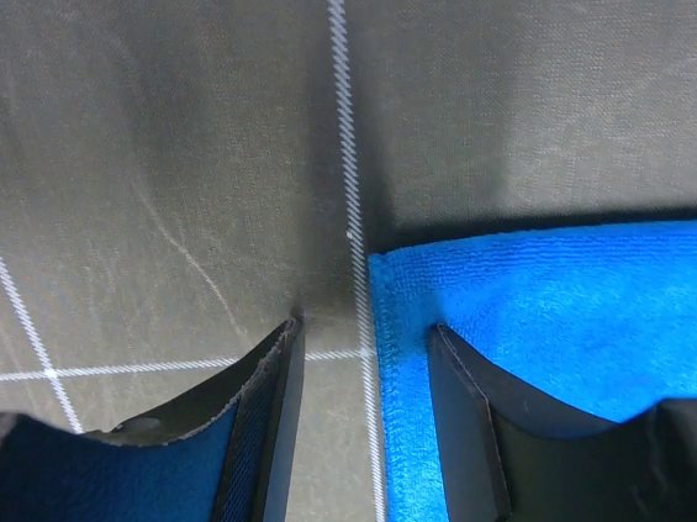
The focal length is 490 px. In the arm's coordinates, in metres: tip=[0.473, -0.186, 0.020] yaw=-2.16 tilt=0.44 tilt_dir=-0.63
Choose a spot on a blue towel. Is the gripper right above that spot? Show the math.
Blue towel: pixel (619, 317)
Spot straight below the gripper: (365, 329)
Gap right in the image ≈ 0.078 m
Gap up in the image ≈ 0.007 m
Image right, in the arm's axes = (cos(yaw), sin(yaw)) = (cos(-2.16), sin(-2.16)) = (-0.556, -0.831)
Image up, in the arm's axes = (-sin(yaw), cos(yaw)) = (0.831, -0.556)
Move = gap right × image right + gap up × image up = 0.078 × (-0.556, -0.831) + 0.007 × (0.831, -0.556) = (-0.038, -0.069) m
Goal = tip + move = (0.473, -0.186) + (-0.038, -0.069) = (0.435, -0.255) m
Distance to move = √((-0.038)² + (-0.069)²) = 0.079 m
Lined up (within 0.02 m)? 0.079 ≥ 0.02, so no
